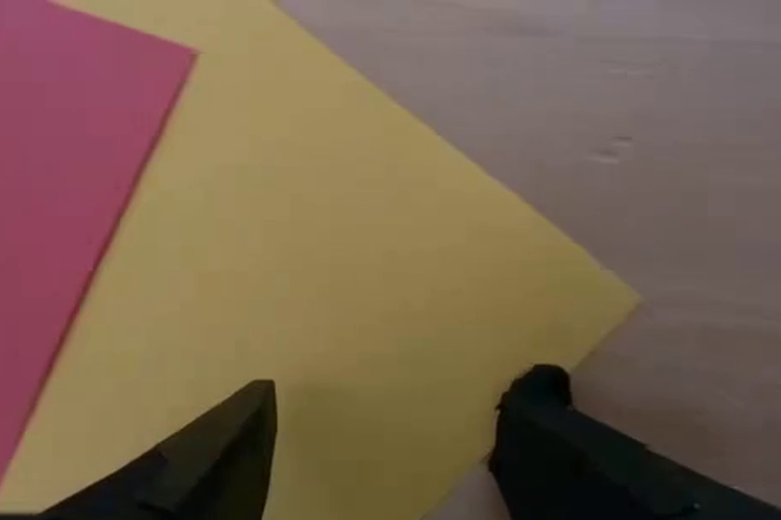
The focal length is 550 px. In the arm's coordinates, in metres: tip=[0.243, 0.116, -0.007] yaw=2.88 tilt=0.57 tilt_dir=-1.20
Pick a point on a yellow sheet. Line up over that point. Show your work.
Yellow sheet: pixel (347, 270)
Spot straight below the gripper: (383, 399)
Offset right in the image ~ -0.008 m
Offset up in the image ~ 0.026 m
Image right, in the arm's axes = (cos(yaw), sin(yaw)) = (cos(2.88), sin(2.88)) = (-0.966, 0.259)
Image up, in the arm's axes = (-sin(yaw), cos(yaw)) = (-0.259, -0.966)
Move = offset right * image right + offset up * image up = -0.008 * (-0.966, 0.259) + 0.026 * (-0.259, -0.966) = (0.001, -0.027) m
Target = tip + move = (0.243, 0.116) + (0.001, -0.027) = (0.244, 0.089) m
Distance to move = sqrt(0.001**2 + (-0.027)**2) = 0.027 m
Lined up before moving (within 0.02 m)? 0.027 >= 0.02, so no
